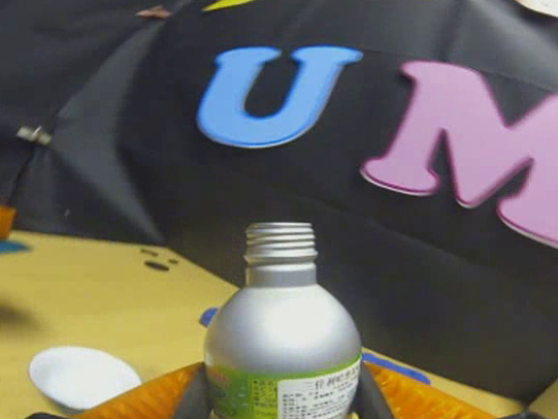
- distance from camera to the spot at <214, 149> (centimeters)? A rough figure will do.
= 65
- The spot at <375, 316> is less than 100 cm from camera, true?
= yes
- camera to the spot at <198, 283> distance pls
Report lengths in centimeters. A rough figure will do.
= 60
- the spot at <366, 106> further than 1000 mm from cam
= no
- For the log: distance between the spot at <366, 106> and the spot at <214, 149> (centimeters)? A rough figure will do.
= 31
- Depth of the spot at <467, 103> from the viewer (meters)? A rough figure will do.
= 0.43
